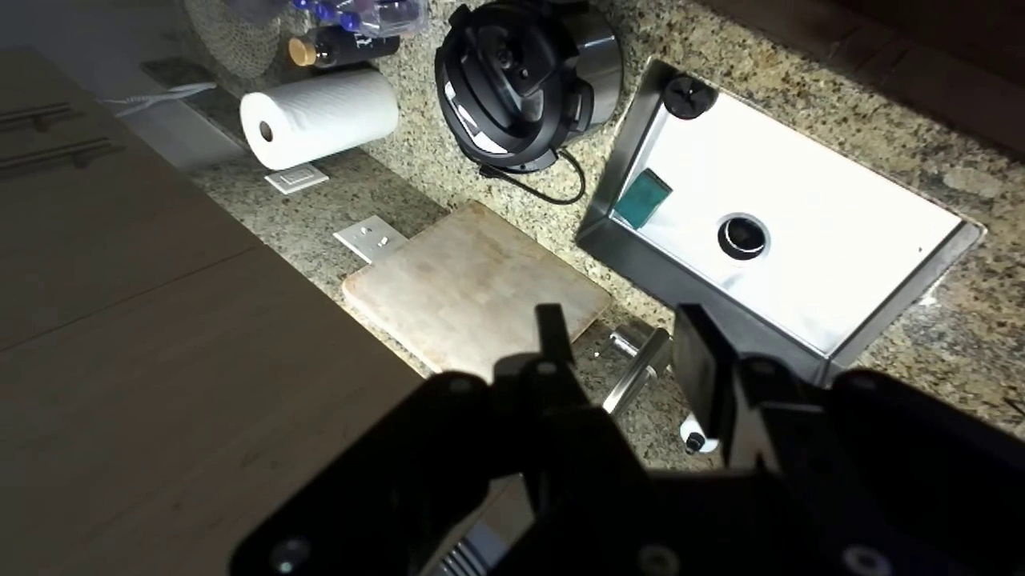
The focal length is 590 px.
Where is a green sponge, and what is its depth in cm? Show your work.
Pixel: (649, 190)
Edge pixels: (624, 219), (659, 178)
Size in the image = sqrt((659 - 624)^2 + (219 - 178)^2) = 54 px
Physical size: about 10.8 cm
Distance = focal length * physical size / size in the image = 590 * 10.8 / 54 = 118.0 cm
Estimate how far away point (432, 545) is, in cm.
10.7
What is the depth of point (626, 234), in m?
1.231
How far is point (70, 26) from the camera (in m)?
1.258
